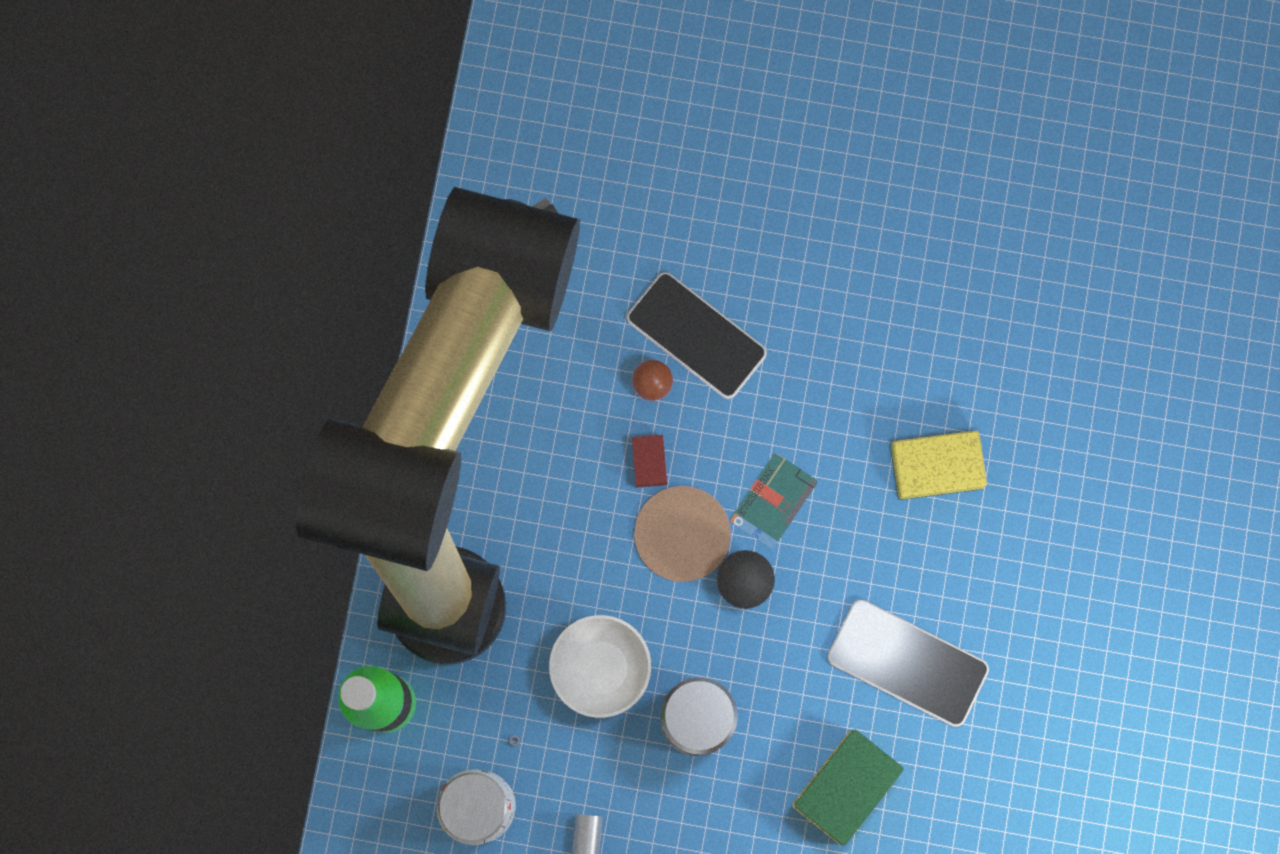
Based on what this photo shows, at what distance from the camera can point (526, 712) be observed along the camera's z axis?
2254mm

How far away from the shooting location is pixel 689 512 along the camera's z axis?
2.282 meters

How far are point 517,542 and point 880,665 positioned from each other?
1.283 ft

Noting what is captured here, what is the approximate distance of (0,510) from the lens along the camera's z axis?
9.600 ft

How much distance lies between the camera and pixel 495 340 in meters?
1.656

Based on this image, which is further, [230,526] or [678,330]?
[230,526]

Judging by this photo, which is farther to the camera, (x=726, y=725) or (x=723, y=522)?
(x=723, y=522)

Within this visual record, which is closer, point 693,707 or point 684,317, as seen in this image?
point 693,707

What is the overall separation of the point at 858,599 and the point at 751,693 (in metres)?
0.146

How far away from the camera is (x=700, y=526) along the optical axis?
7.481ft

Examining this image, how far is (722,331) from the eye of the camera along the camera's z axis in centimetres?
230.9

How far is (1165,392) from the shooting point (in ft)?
7.564

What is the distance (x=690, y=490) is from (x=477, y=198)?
0.672 m

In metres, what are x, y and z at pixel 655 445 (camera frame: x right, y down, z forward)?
(0.016, 0.019, 2.278)

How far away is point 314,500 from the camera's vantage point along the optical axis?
62.41 inches

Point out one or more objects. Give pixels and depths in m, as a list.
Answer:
- ball (745,579): 2.216 m
- phone (696,335): 2.309 m

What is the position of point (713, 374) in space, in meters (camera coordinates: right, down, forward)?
(0.076, -0.054, 2.302)

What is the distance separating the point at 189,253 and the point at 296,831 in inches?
30.77
